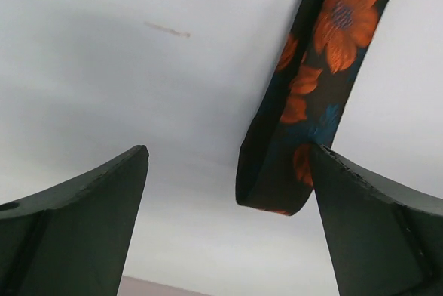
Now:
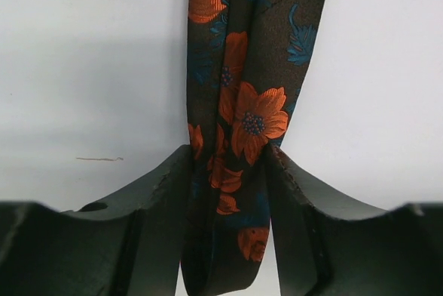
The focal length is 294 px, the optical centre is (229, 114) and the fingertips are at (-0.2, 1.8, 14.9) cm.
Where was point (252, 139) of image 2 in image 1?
[336, 34]
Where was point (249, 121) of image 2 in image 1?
[338, 12]
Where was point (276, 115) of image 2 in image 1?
[365, 12]
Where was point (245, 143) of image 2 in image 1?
[329, 37]
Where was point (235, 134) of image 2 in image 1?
[321, 25]
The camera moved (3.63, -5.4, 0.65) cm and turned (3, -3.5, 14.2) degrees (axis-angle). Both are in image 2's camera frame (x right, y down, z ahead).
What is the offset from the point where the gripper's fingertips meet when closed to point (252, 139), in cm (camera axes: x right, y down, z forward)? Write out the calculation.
In image 1: (336, 34)
Lens distortion: small
With the camera's turn undone = (336, 34) rotated by (-3, 3.5, -14.2) degrees = (333, 23)
Parallax in y = 23 - 139 = -116 px
Pixels from centre = 23 - 114 = -91 px
Depth = (focal length * move down - pixels from centre * move ahead) / parallax = (294 * (-5.4) - (-91) * 0.65) / (-116) = (-1587.6 - (-59.15)) / (-116) = -1528.45 / (-116) = 13.2 cm
Right of the camera = (x - centre x) * depth / focal length = (252 - 229) * 13.2 / 294 = 1.0 cm
Down from the camera = (y - centre y) * depth / focal length = (139 - 114) * 13.2 / 294 = 1.1 cm
Offset = (right, down, depth) - fingertips = (1.0, 1.1, 13.2) - (-0.2, 1.8, 14.9) = (1.2, -0.7, -1.7) cm
Between the fingers? maybe
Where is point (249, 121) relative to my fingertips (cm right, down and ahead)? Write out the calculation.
In image 1: (338, 12)
Lens distortion: small
With the camera's turn undone = (338, 12) rotated by (-3, 3.5, -14.2) degrees = (330, 1)
Parallax in y = 1 - 121 = -120 px
Pixels from centre = 1 - 114 = -113 px
Depth = (focal length * move down - pixels from centre * move ahead) / parallax = (294 * (-5.4) - (-113) * 0.65) / (-120) = (-1587.6 - (-73.45)) / (-120) = -1514.15 / (-120) = 12.6 cm
Right of the camera = (x - centre x) * depth / focal length = (249 - 229) * 12.6 / 294 = 0.9 cm
Down from the camera = (y - centre y) * depth / focal length = (121 - 114) * 12.6 / 294 = 0.3 cm
Offset = (right, down, depth) - fingertips = (0.9, 0.3, 12.6) - (-0.2, 1.8, 14.9) = (1.1, -1.5, -2.3) cm
Between the fingers? no
